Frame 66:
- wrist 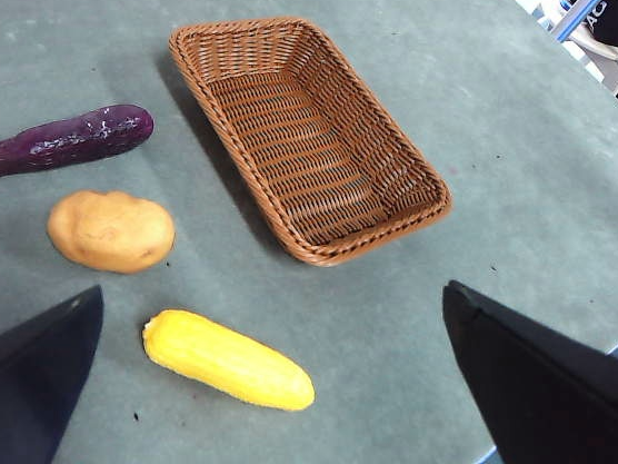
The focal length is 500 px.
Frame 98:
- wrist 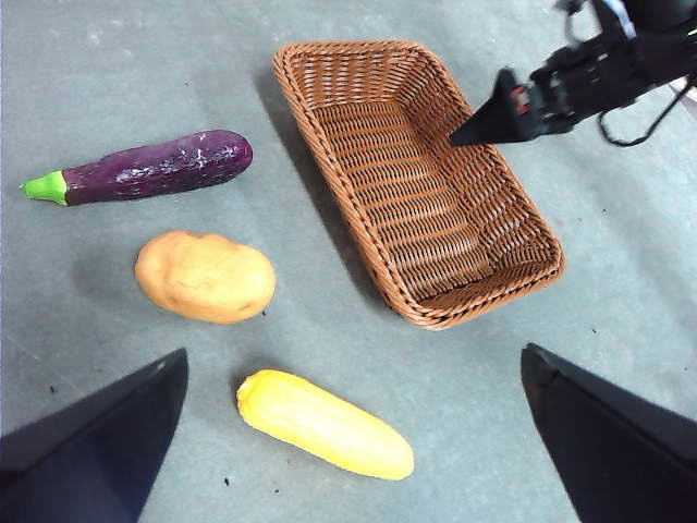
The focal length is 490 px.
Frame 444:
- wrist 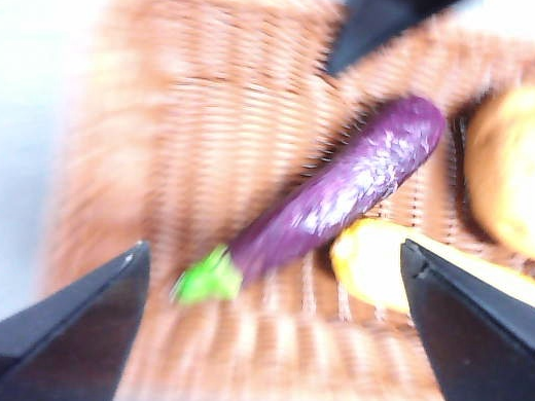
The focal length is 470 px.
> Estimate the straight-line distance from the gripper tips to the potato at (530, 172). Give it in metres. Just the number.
0.164
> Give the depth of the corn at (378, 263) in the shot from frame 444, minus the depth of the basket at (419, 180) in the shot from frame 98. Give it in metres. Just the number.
-0.283
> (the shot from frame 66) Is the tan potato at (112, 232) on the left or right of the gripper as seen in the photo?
left
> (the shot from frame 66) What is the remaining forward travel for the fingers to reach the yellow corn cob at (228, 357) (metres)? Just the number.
0.187
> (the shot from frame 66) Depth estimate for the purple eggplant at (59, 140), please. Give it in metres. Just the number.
0.435
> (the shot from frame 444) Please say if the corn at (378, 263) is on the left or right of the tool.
right
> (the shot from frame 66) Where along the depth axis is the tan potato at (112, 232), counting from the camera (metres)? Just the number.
0.375
